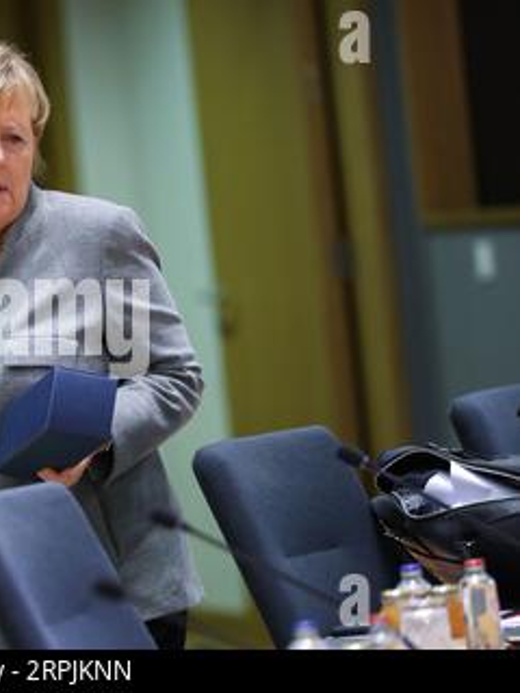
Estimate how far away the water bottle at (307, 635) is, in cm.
522.5
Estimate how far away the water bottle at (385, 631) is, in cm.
538.3
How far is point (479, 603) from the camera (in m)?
5.512
